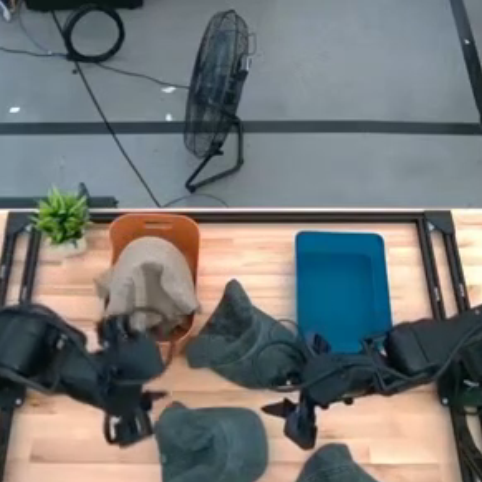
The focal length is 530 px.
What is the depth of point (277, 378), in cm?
85.0
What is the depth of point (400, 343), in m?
0.677
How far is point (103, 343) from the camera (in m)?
0.748
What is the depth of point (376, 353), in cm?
68.3
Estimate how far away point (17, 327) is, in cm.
58.0
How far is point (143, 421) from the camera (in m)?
0.680
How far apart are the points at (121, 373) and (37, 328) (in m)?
0.106
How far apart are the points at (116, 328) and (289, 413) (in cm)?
26.9
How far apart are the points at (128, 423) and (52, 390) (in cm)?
13.4
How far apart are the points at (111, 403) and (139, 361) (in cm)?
9.5
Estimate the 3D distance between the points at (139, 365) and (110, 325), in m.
0.102
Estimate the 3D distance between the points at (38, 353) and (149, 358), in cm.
13.8
